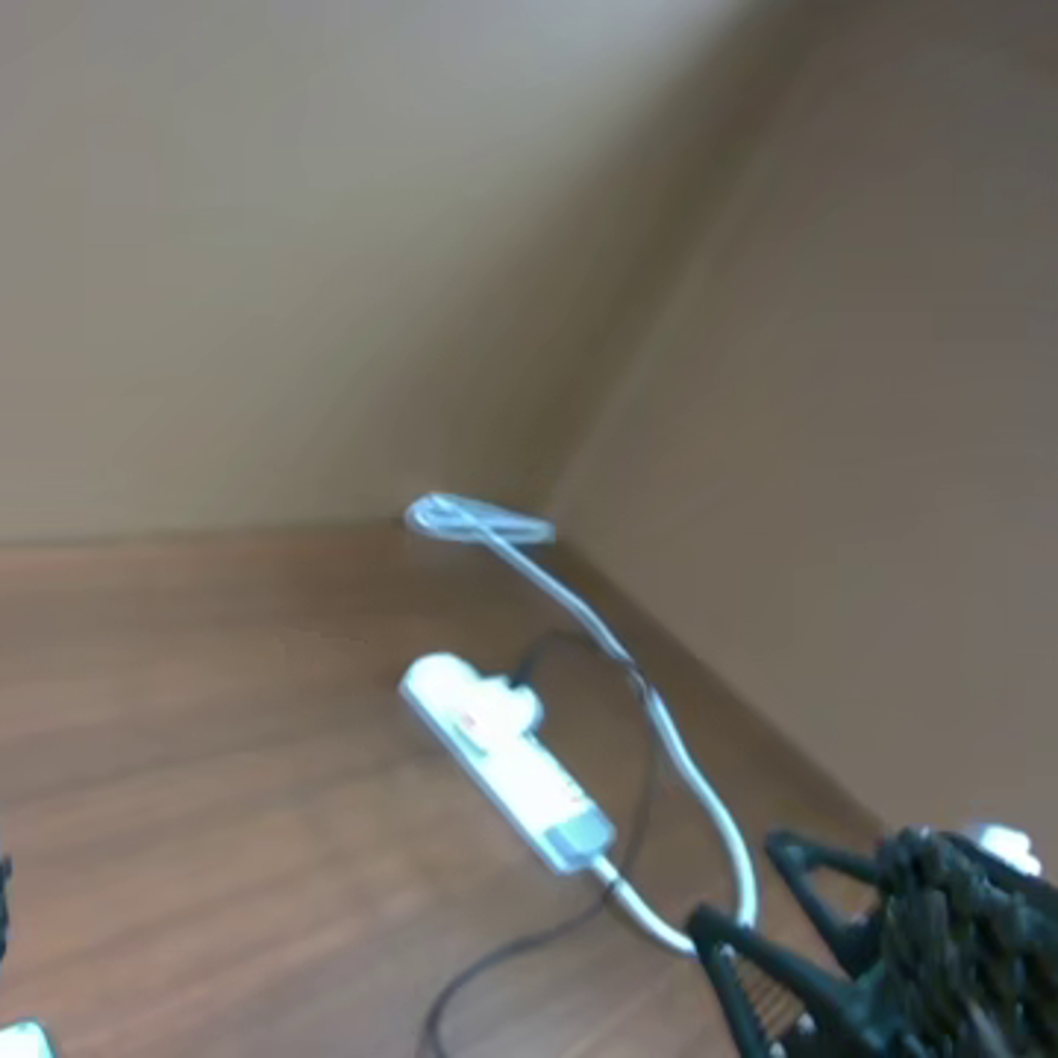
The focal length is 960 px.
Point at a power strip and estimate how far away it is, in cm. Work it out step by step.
Position in the image: (477, 709)
Edge pixels: (436, 656), (604, 852)
Span in pixels = √((604 - 436)² + (852 - 656)²) = 258 px
Physical span ≈ 20.3 cm
Distance from the camera = focal length · physical span / span in pixels = 960 · 20.3 / 258 = 75.5 cm
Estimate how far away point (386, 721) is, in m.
0.74
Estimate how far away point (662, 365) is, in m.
1.10
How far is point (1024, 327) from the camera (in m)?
0.86
